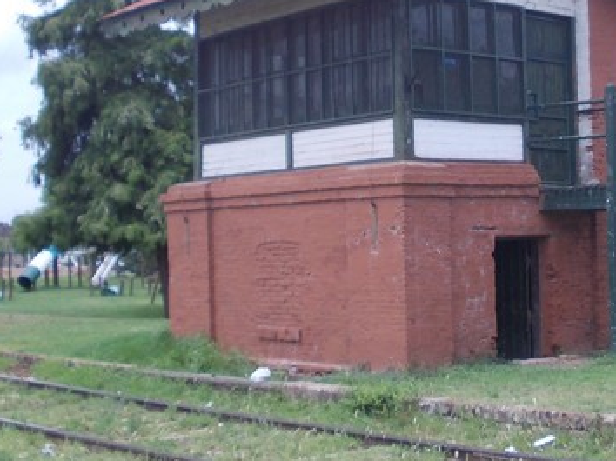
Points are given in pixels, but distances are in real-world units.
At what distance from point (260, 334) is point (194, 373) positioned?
1128 millimetres

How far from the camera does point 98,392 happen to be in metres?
15.2

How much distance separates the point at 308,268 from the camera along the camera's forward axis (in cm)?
1579

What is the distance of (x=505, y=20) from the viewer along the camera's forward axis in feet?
52.1

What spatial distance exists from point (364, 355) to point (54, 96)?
19.2 meters

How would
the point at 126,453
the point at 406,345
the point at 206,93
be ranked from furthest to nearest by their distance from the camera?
the point at 206,93 → the point at 406,345 → the point at 126,453

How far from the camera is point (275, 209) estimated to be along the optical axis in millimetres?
16403

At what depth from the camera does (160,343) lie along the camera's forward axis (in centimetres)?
1846

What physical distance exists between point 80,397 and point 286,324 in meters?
2.80

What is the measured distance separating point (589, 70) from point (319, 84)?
3.86 metres

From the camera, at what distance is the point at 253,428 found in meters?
12.2

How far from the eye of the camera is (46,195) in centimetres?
3265

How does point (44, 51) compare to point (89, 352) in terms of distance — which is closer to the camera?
point (89, 352)

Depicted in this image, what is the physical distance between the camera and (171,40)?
32.1 meters

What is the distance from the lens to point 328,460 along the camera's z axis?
34.1 ft

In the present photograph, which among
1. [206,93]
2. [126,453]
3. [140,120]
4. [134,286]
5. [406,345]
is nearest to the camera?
[126,453]

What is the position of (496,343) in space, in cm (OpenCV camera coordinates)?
(258, 155, 1616)

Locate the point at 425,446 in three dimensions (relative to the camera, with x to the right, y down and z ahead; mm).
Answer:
(1038, 1896, 10536)

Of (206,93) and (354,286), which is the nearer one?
(354,286)

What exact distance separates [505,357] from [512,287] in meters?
0.99

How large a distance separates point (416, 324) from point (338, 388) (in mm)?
1554

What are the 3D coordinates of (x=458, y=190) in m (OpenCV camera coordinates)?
(1.87, -0.50, 14.70)
